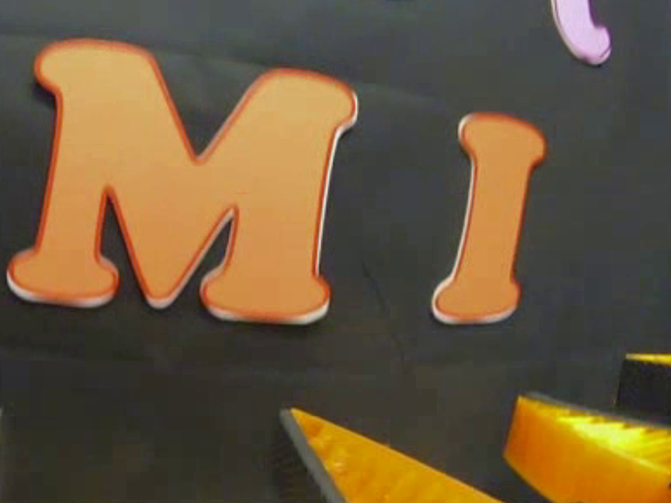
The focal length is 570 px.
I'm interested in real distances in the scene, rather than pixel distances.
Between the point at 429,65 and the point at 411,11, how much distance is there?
76 millimetres

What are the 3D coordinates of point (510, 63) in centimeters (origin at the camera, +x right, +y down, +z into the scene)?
(24.7, -26.1, 67.1)

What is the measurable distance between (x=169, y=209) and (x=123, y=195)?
0.157 feet

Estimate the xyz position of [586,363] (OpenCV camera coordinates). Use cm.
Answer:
(38.6, 18.8, 75.3)

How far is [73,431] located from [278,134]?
0.44 metres

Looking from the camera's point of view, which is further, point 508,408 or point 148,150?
point 508,408

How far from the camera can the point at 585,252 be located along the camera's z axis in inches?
28.95

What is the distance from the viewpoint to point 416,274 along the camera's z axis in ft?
2.17

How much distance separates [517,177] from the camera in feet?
2.22

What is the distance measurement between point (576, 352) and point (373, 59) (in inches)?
20.96

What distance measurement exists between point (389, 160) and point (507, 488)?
22.50 inches

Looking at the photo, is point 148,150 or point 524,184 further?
point 524,184

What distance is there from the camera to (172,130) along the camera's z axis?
51.7 centimetres

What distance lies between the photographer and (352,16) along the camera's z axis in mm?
583

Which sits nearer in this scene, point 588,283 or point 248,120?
point 248,120

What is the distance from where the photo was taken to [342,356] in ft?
2.11

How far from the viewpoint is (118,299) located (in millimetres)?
532

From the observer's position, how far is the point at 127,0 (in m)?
0.48

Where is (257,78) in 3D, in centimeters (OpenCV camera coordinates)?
(-7.4, -20.2, 54.6)

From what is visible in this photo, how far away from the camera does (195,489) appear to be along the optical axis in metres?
0.63
